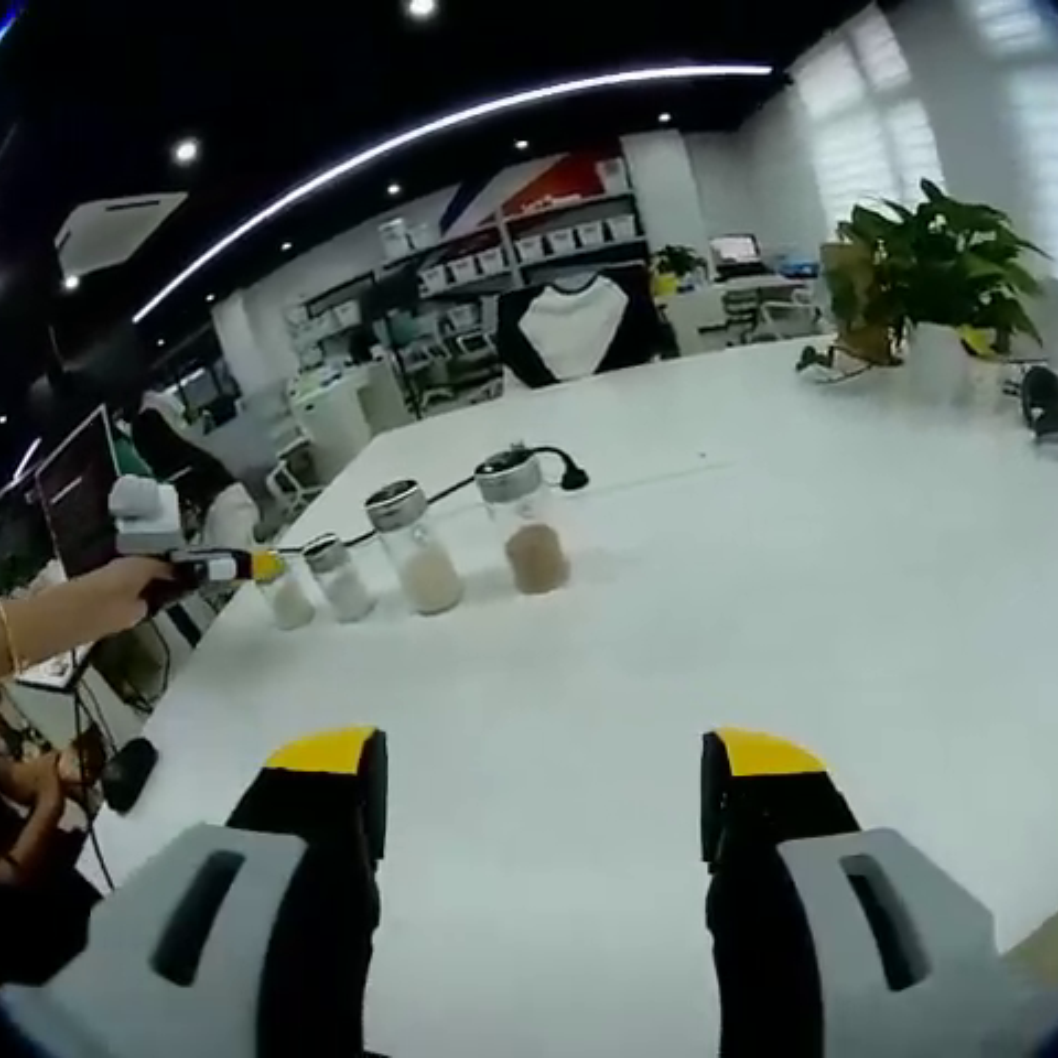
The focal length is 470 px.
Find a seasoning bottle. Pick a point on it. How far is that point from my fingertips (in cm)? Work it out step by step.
Where the fingertips would meet: pixel (581, 717), depth ≈ 12.8 cm
Seasoning bottle: pixel (512, 486), depth ≈ 37.3 cm
Ahead = object depth − fingertip depth = 37.3 − 12.8 = 24.5 cm
Right of the fingertips ≈ -3.6 cm
Down from the fingertips ≈ -9.0 cm
Total distance = √(ahead² + right² + down²) = √(24.5² + (-3.6)² + (-9.0)²) = 26.3 cm
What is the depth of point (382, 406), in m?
3.787
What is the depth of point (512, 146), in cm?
370.9
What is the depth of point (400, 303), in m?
3.289
